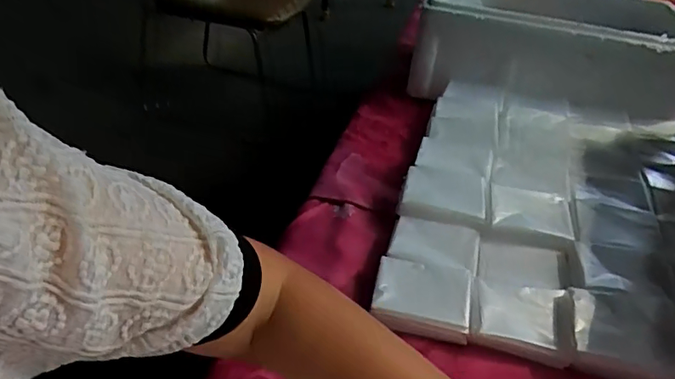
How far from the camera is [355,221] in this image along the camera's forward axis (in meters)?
0.57

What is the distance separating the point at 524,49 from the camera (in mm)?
674

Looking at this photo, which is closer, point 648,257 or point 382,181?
point 648,257

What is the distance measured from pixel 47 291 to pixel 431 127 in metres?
0.51

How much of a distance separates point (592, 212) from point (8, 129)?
1.718ft

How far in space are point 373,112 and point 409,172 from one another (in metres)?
0.21

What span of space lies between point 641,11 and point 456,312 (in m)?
0.55

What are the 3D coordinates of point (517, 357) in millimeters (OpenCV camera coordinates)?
(155, 145, 453)

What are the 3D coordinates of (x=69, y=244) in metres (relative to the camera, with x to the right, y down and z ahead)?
(-0.114, 0.023, 0.224)

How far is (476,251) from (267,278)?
26.2 centimetres

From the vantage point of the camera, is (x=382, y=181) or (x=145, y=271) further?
(x=382, y=181)

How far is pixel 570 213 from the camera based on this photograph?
1.790 ft

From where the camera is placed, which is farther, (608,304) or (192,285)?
(608,304)

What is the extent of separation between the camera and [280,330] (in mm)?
321

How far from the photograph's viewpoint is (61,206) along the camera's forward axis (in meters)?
0.22

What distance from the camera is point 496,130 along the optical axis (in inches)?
25.75

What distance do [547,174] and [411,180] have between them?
0.16 metres

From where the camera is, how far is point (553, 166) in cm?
60.7

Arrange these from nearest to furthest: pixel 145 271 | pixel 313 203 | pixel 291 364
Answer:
pixel 145 271 < pixel 291 364 < pixel 313 203

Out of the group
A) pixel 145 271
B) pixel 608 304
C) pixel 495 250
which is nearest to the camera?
pixel 145 271

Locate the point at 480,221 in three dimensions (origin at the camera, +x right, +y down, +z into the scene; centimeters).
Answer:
(14.6, 3.2, 53.4)

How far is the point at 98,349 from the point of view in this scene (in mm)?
265

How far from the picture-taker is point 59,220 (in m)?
0.22
